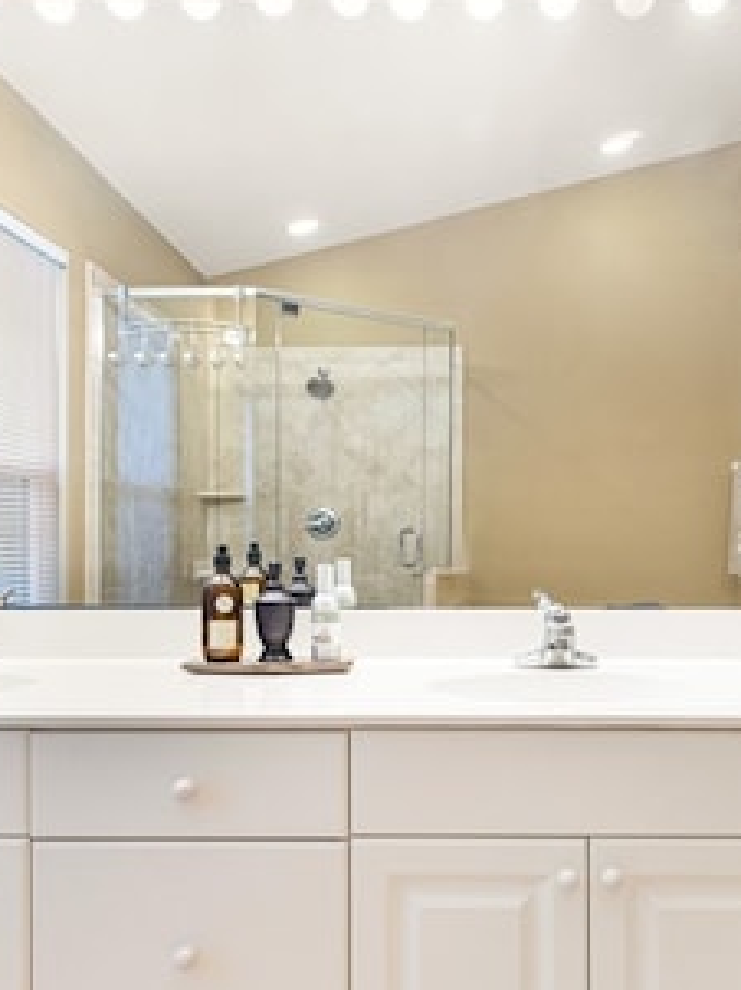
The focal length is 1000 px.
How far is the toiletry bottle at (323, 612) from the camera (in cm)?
184.9
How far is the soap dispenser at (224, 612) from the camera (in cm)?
180.0
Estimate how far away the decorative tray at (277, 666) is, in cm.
177.2
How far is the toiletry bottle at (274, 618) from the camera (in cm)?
180.7
